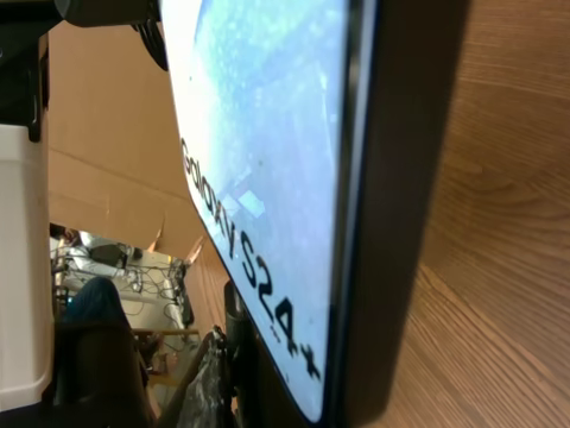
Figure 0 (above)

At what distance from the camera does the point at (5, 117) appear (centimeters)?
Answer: ~16.1 centimeters
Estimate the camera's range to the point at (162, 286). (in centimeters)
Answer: ~305.4 centimeters
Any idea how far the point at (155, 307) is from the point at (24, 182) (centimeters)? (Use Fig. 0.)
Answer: ~307.3 centimeters
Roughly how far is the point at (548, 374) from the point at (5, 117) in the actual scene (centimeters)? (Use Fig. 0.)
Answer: ~42.5 centimeters
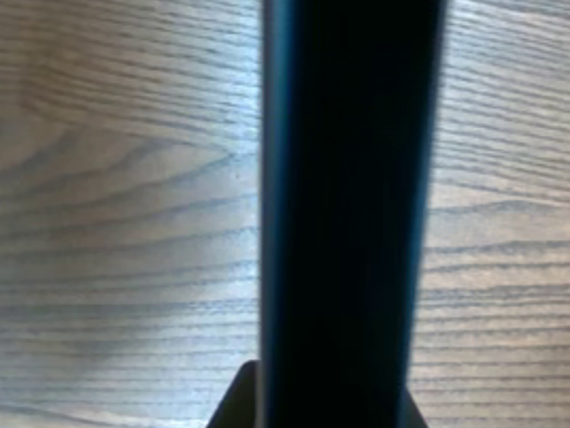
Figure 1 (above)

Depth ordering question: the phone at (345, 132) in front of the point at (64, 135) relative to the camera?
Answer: yep
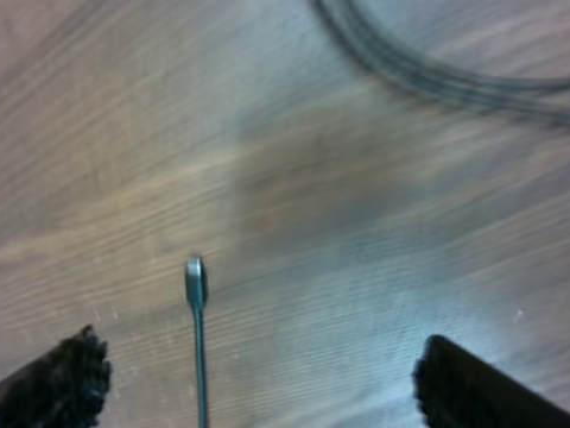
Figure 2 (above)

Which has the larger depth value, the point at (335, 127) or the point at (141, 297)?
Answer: the point at (141, 297)
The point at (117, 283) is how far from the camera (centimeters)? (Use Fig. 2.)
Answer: ~23.0 centimeters
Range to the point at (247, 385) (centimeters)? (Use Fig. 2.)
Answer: ~23.7 centimeters
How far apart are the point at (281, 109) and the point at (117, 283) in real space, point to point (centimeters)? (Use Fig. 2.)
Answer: ~14.3 centimeters
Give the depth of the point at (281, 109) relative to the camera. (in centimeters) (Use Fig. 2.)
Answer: ~19.1 centimeters
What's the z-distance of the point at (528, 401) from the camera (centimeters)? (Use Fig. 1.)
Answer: ~33.5 centimeters
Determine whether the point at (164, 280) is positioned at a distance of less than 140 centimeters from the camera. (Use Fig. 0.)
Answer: nope
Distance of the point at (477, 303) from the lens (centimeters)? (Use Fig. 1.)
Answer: ~31.9 centimeters
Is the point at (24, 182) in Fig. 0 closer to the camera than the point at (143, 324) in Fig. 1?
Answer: yep
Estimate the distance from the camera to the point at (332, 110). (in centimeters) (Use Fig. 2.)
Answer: ~18.9 centimeters
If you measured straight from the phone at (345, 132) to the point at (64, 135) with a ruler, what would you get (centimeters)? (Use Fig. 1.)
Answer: ~24.8 centimeters
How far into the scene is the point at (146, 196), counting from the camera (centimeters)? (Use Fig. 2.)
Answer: ~21.2 centimeters
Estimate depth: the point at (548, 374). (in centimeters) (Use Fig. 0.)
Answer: ~33.9 centimeters
